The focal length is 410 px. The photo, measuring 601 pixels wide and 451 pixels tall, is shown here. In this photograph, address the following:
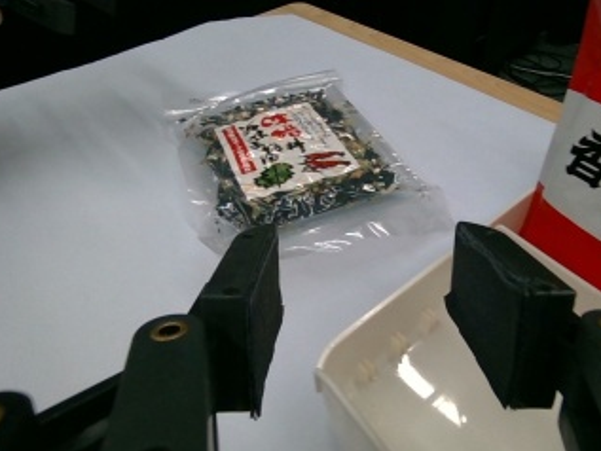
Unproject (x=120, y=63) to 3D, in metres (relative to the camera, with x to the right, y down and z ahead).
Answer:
(-0.233, -0.211, 0.553)

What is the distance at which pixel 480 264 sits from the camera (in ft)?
0.271

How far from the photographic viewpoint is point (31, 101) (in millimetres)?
500

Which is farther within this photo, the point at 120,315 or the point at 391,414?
the point at 120,315

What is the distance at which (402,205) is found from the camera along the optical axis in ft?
1.014

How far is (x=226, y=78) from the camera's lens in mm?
502

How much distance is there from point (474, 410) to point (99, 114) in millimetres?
460

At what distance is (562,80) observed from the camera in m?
1.646

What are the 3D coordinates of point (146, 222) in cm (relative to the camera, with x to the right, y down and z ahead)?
(-12.5, -0.2, 34.7)

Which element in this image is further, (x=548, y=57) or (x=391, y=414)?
(x=548, y=57)

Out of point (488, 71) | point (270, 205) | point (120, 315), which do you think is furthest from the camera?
point (488, 71)

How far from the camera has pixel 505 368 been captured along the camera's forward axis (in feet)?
0.239

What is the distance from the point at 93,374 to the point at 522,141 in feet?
1.279

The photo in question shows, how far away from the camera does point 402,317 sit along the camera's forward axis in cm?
22.5

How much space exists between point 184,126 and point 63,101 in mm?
178

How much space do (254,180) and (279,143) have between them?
0.056 m

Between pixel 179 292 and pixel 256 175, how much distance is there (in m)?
0.114

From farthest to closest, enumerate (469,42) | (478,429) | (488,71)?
(488,71) > (469,42) > (478,429)

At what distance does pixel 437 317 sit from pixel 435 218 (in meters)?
0.090

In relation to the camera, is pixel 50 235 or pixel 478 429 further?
pixel 50 235

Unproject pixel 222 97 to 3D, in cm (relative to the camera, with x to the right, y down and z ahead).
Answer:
(-8.6, -14.4, 47.0)

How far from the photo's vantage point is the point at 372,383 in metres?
0.229

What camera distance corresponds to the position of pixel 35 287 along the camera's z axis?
313mm
